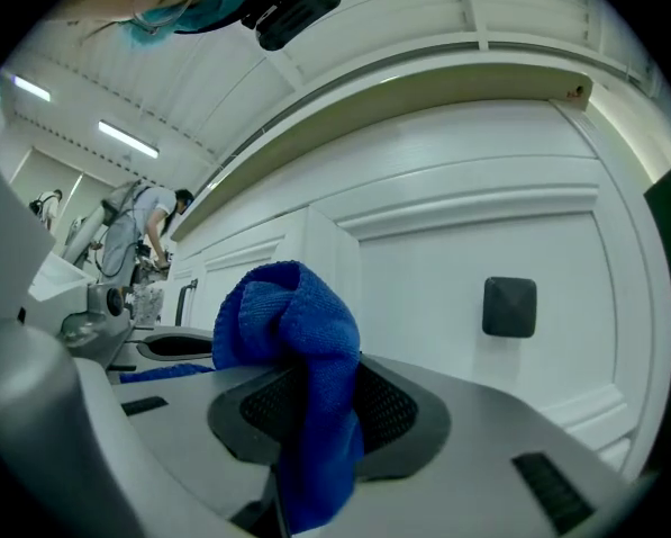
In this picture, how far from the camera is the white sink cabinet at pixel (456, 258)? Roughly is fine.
10 cm.
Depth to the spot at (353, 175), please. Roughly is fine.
15 cm.
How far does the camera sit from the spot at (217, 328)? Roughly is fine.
8 cm.
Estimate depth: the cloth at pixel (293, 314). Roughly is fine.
8 cm.
